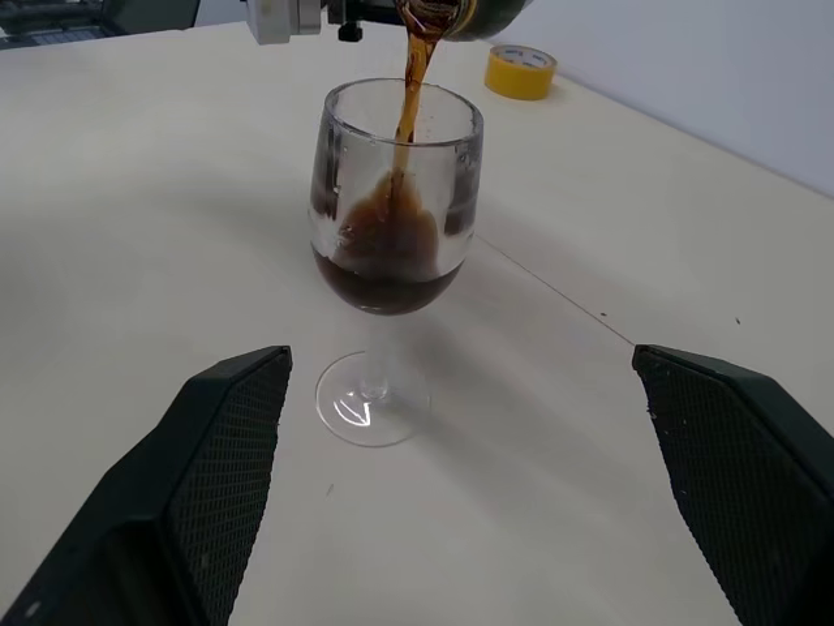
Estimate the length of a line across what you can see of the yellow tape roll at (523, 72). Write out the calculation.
True size ~ 8.5 cm
Endpoints: (487, 65), (552, 79)
Size in pixels = sqrt((552 - 487)**2 + (79 - 65)**2) = 66 px
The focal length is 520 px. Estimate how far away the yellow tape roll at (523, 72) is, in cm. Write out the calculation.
Depth = focal length * true size / size in pixels = 520 * 8.5 / 66 = 67.0 cm
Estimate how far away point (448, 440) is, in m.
0.27
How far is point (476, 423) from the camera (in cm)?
28.4
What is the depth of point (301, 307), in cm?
33.1
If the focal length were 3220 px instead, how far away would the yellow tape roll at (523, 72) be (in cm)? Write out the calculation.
Depth = focal length * true size / size in pixels = 3220 * 8.5 / 66 = 414.7 cm
